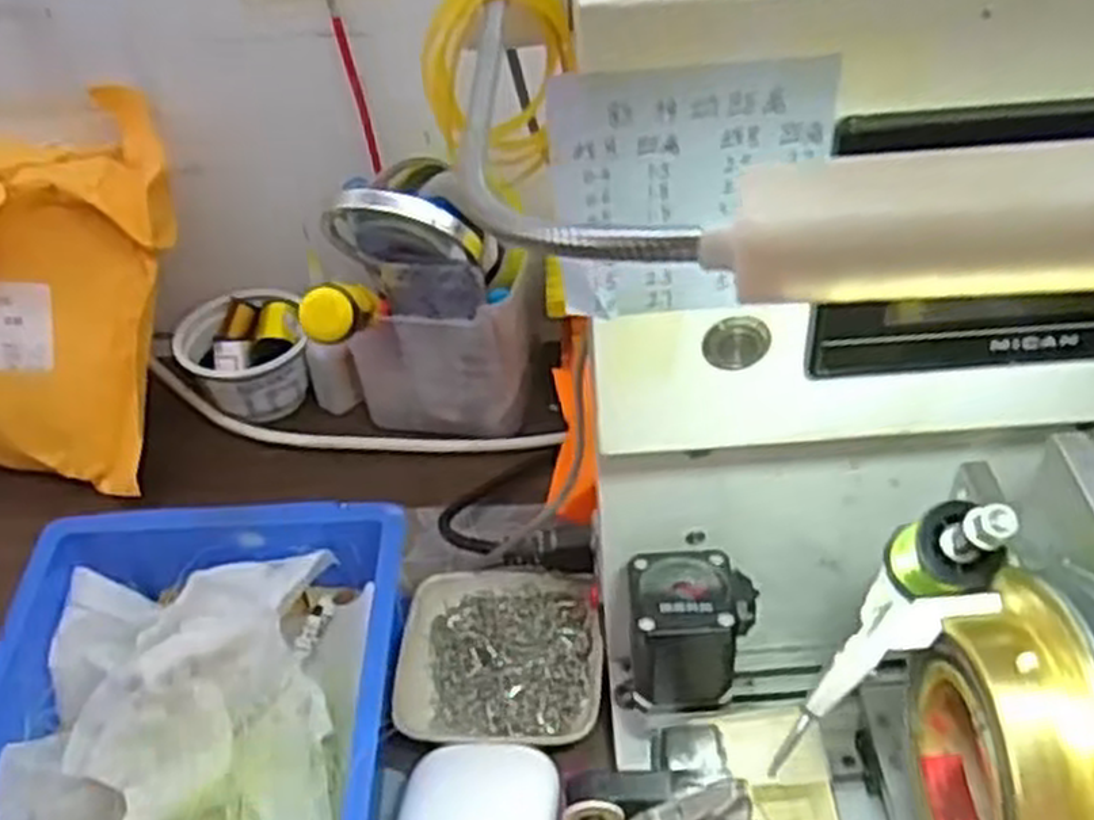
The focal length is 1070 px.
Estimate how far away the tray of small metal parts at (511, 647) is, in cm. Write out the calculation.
Opposite edges: (397, 657), (604, 657)
Real size ≈ 10.1 cm
Size in pixels = 604 − 397 = 207 px
Distance = focal length × real size / size in pixels = 1070 × 10.1 / 207 = 52.2 cm
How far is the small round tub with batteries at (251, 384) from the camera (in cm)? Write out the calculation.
Opposite edges: (171, 354), (305, 354)
Real size ≈ 8.3 cm
Size in pixels = 305 − 171 = 134 px
Distance = focal length × real size / size in pixels = 1070 × 8.3 / 134 = 66.3 cm
